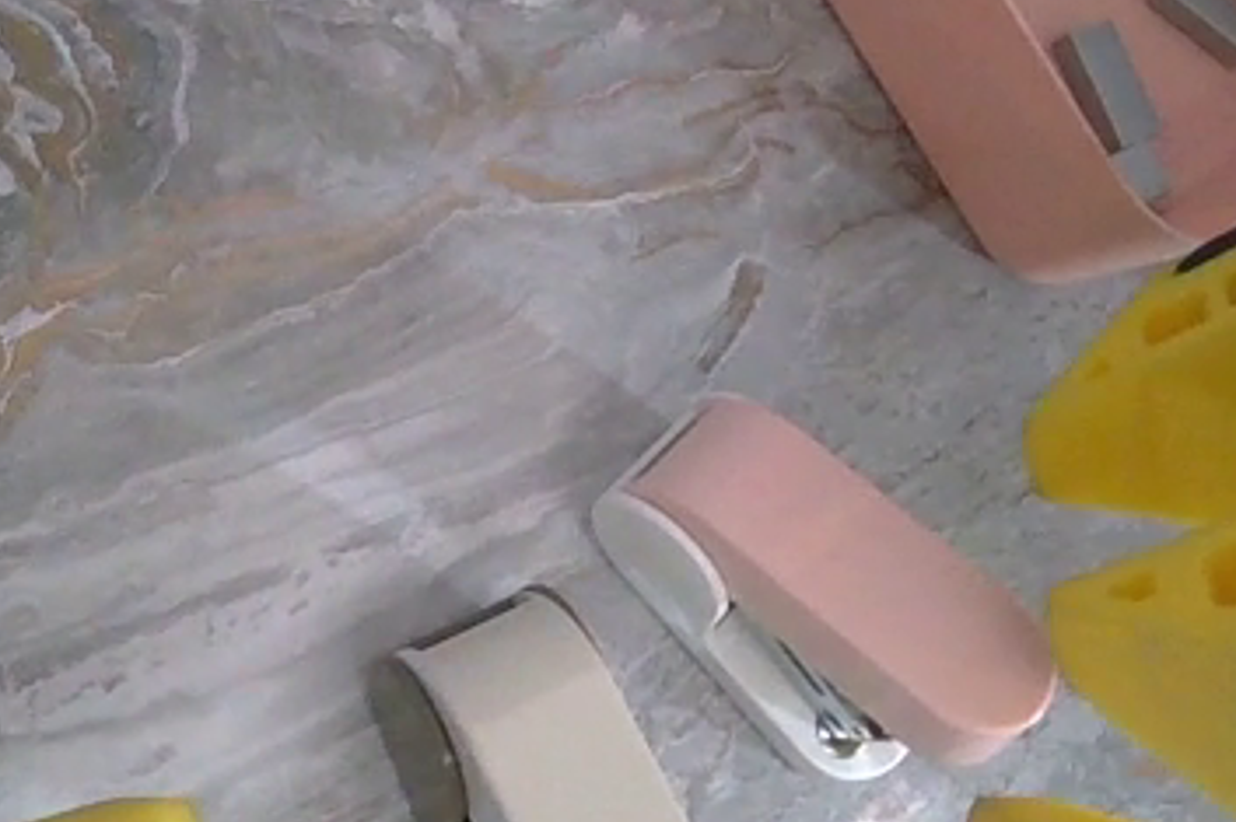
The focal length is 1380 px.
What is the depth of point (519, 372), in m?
0.23
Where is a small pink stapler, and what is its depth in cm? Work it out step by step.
Position in the image: (852, 634)
Opposite edges: (661, 437), (983, 758)
Size in the image = √((983 - 661)² + (758 - 437)²) = 455 px
Real size ≈ 6.5 cm
Depth = focal length · real size / size in the image = 1380 · 6.5 / 455 = 19.7 cm
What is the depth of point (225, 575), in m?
0.20
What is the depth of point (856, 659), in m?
0.19
